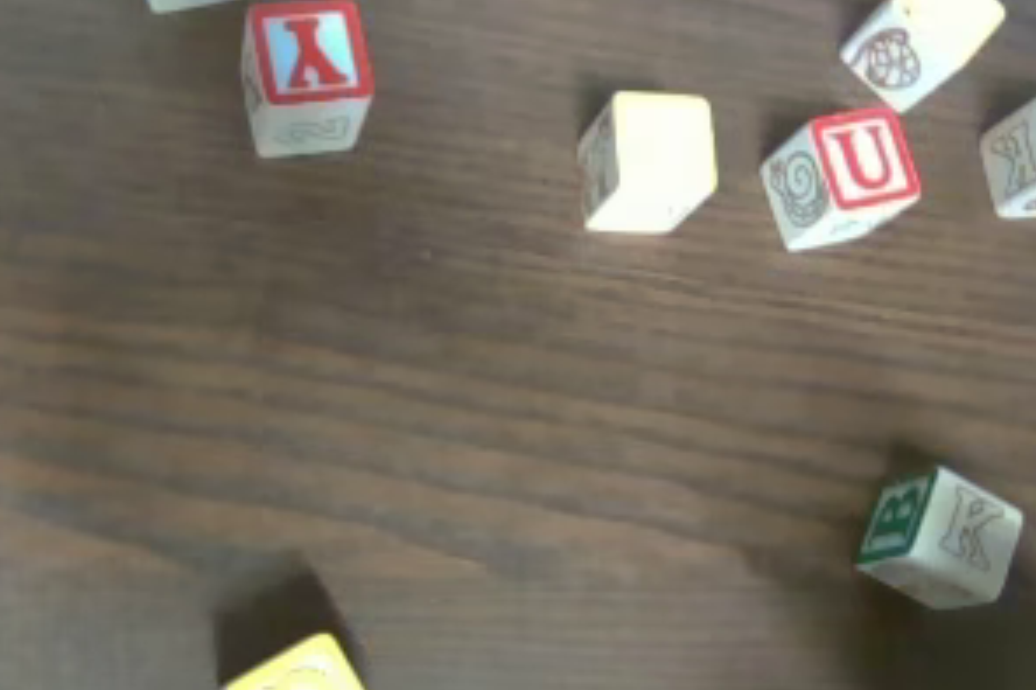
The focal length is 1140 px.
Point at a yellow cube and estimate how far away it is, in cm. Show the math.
Location: (649, 141)
Endpoints: (647, 96), (647, 232)
Span in the image = 232 − 96 = 136 px
Physical span ≈ 3.9 cm
Distance from the camera = focal length × physical span / span in the image = 1140 × 3.9 / 136 = 32.7 cm
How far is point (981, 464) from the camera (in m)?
0.362
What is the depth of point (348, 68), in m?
0.307
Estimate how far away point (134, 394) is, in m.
0.313
